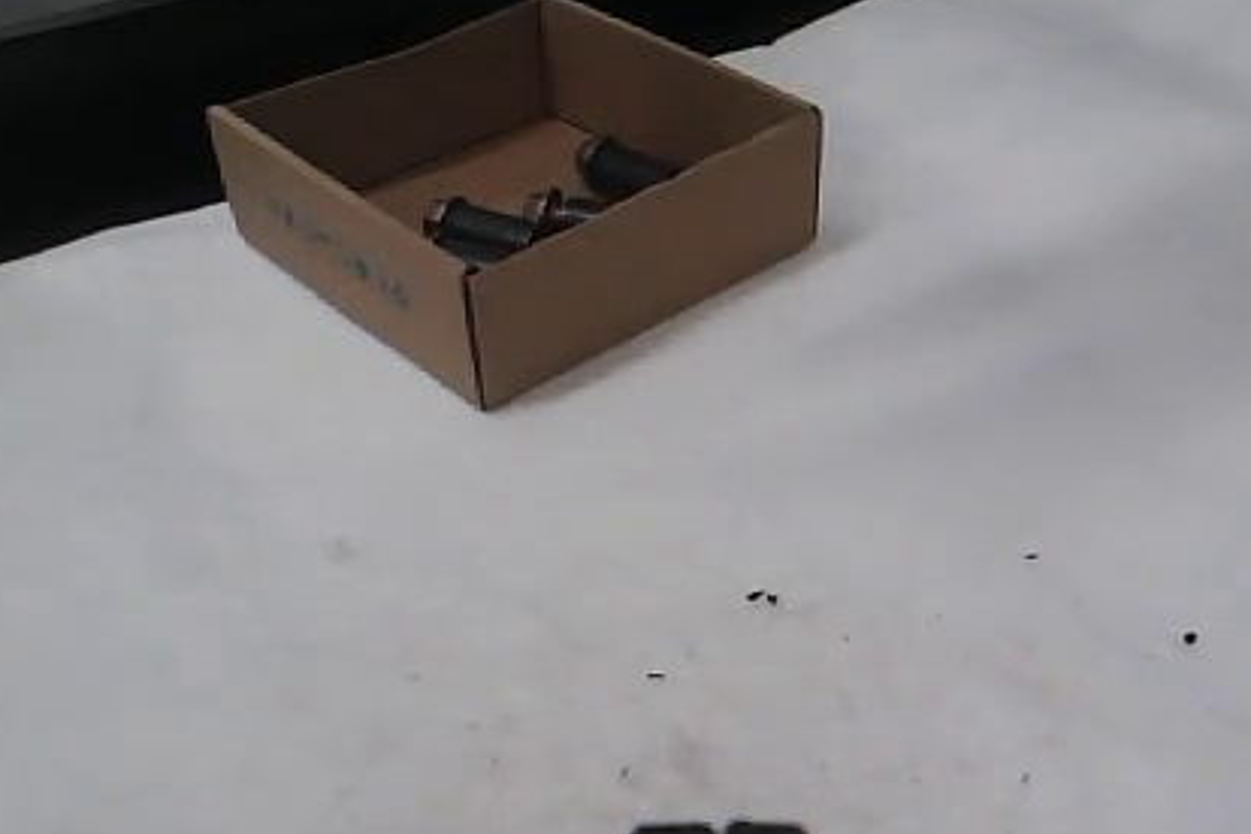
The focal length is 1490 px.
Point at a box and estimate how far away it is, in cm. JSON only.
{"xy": [478, 134], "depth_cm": 58.3}
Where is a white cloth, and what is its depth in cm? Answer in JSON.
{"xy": [203, 726], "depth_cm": 35.8}
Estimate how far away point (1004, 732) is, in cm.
35.0
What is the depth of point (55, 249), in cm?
53.4
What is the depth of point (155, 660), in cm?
37.5
